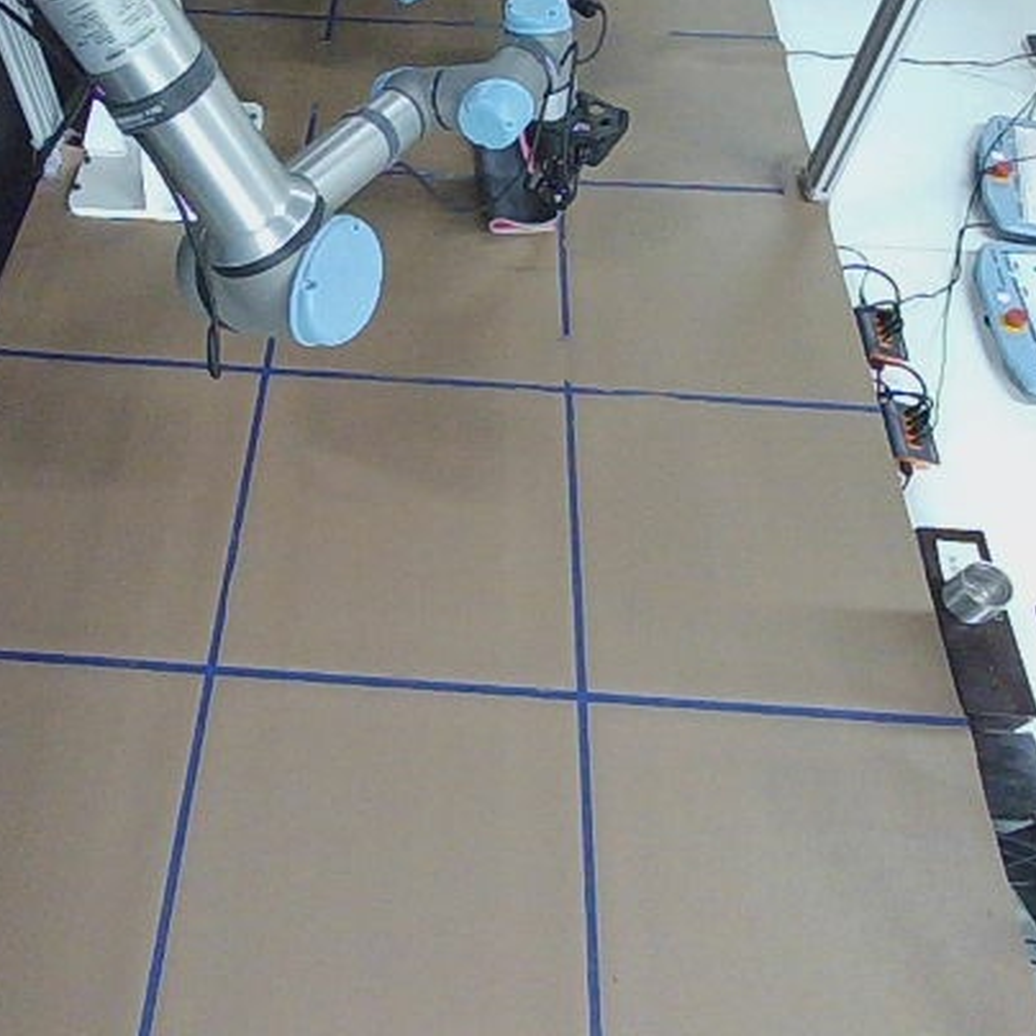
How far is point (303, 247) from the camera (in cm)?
80.1
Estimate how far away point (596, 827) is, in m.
0.932
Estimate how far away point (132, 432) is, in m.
1.199
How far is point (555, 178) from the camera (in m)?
1.289
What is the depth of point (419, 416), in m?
1.217
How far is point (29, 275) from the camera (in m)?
1.351
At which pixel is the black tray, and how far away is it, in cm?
(985, 657), 107.1 cm
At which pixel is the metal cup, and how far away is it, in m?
(970, 596), 1.082 m
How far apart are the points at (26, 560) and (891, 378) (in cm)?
119.8
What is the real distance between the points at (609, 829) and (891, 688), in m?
0.350
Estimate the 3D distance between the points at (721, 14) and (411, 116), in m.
0.922
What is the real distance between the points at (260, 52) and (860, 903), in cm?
149.0
